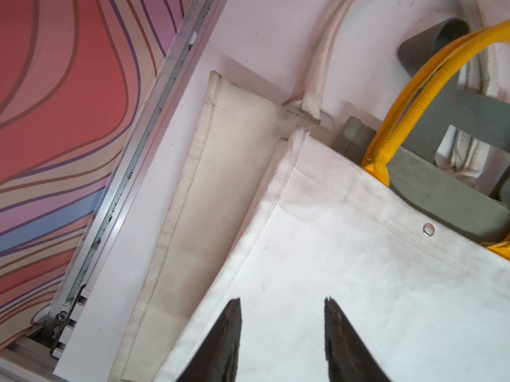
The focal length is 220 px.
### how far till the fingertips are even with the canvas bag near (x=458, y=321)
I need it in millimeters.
63 mm.

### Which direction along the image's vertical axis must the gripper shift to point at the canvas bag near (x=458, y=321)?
Down.

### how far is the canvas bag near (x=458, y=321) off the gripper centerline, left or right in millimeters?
156 mm right.

